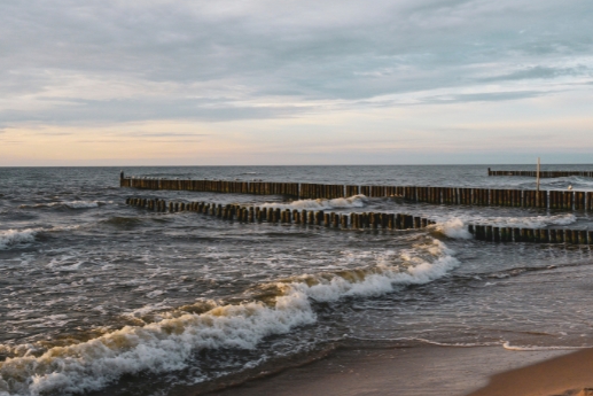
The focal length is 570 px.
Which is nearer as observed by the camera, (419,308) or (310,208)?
(419,308)

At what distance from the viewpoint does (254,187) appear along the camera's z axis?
43.6 metres

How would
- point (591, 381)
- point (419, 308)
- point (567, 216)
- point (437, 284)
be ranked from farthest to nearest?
point (567, 216) > point (437, 284) > point (419, 308) > point (591, 381)

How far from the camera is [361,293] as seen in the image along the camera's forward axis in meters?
10.3

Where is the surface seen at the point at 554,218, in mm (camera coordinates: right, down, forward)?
(11148, 898, 23994)

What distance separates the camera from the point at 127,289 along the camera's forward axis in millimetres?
10625

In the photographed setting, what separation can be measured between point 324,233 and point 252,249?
472 centimetres

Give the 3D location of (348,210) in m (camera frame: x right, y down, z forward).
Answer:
(2.86, 0.70, 31.33)

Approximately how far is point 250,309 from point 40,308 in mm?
3545

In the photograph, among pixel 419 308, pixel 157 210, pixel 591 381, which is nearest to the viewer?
pixel 591 381

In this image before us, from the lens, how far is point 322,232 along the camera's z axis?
20.6m

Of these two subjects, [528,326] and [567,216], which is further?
[567,216]

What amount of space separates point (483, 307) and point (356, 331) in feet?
7.88

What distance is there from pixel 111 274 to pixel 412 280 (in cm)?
624

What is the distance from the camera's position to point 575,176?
6432cm

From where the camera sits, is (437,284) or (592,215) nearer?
(437,284)

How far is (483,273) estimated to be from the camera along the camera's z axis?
1216cm

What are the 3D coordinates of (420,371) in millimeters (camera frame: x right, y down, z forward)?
(1322, 1848, 6000)

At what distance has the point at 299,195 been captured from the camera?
4025cm

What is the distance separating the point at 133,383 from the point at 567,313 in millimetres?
6145

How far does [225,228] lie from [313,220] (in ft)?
12.4

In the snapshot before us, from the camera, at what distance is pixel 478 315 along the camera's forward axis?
27.6 feet

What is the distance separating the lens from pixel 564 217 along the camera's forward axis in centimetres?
2438
